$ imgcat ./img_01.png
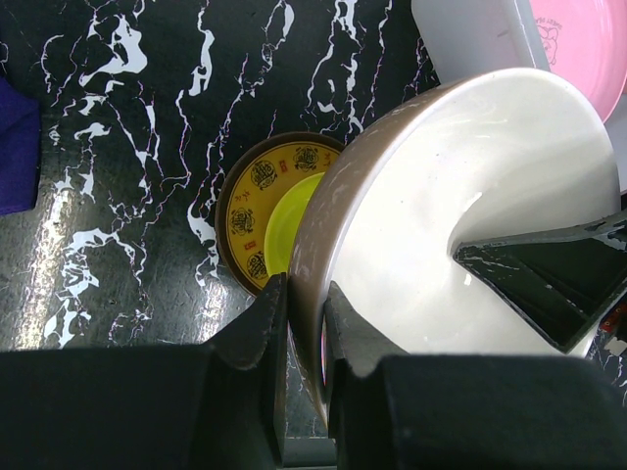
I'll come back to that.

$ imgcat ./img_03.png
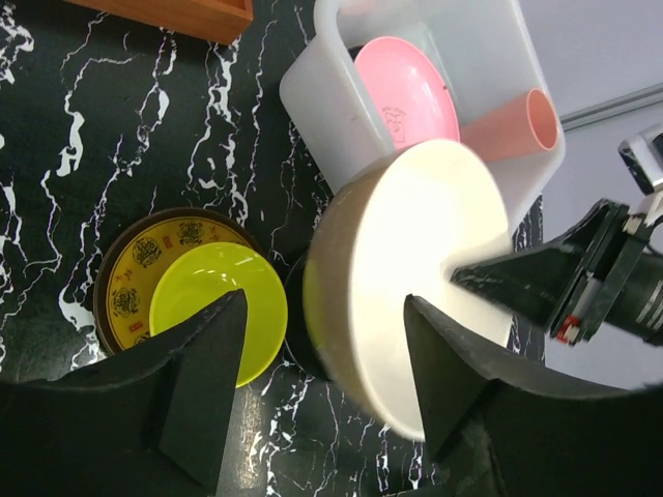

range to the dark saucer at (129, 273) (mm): 315
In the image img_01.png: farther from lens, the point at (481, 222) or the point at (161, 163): point at (161, 163)
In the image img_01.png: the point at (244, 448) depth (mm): 63
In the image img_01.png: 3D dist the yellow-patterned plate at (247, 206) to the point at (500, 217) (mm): 188
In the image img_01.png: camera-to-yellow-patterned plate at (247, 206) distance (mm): 314
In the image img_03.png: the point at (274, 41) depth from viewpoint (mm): 437
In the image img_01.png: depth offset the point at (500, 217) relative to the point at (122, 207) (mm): -63
